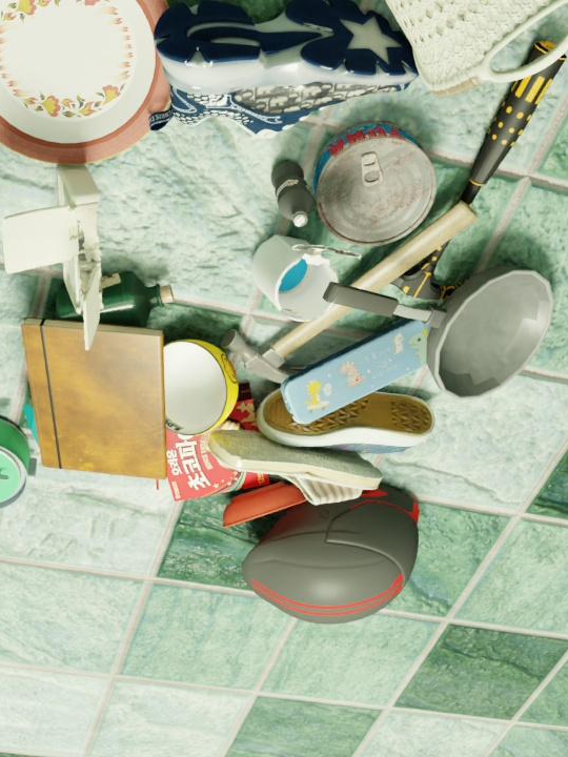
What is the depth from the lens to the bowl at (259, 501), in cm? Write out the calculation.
Edges: (222, 518), (302, 492)
True span across the line of sight ≈ 11.5 cm
Apparent span = √((302 - 222)² + (518 - 492)²) = 84 px
Focal length ≈ 970 px
Depth = focal length · true span / apparent span = 970 · 11.5 / 84 = 132.8 cm
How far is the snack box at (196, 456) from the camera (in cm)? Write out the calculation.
Edges: (241, 383), (262, 485)
True span across the line of sight ≈ 13.8 cm
Apparent span = √((262 - 241)² + (485 - 383)²) = 104 px
Depth = focal length · true span / apparent span = 970 · 13.8 / 104 = 128.7 cm
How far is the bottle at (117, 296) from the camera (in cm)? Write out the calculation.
Edges: (55, 290), (174, 300)
True span across the line of sight ≈ 13.8 cm
Apparent span = √((174 - 55)² + (300 - 290)²) = 119 px
Depth = focal length · true span / apparent span = 970 · 13.8 / 119 = 112.5 cm
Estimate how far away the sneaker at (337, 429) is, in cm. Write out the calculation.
Edges: (256, 420), (434, 424)
True span across the line of sight ≈ 23.2 cm
Apparent span = √((434 - 256)² + (424 - 420)²) = 178 px
Depth = focal length · true span / apparent span = 970 · 23.2 / 178 = 126.4 cm
